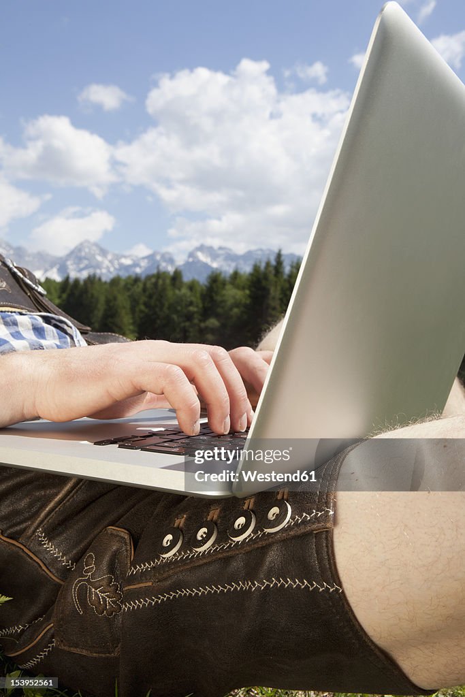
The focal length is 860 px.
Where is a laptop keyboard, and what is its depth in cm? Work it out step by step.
Position in the image: (177, 440)
Endpoints: (94, 443), (245, 438)
Size in the image = √((245 − 94)² + (443 − 438)²) = 151 px
Real size ≈ 9.8 cm
Distance = focal length × real size / size in the image = 860 × 9.8 / 151 = 55.8 cm
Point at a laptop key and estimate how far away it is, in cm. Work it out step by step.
Position in the image: (165, 449)
Endpoints: (141, 447), (185, 451)
Size in the image = √((185 − 141)² + (451 − 447)²) = 44 px
Real size ≈ 2.7 cm
Distance = focal length × real size / size in the image = 860 × 2.7 / 44 = 52.8 cm
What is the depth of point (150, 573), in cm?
54.1
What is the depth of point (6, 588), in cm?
63.1
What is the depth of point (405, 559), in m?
0.475
